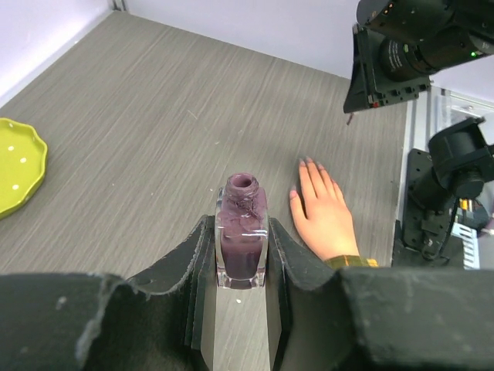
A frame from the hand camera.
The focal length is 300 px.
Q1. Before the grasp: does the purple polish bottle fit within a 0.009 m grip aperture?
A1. no

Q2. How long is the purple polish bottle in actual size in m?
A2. ~0.046 m

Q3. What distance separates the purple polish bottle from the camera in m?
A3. ~0.111 m

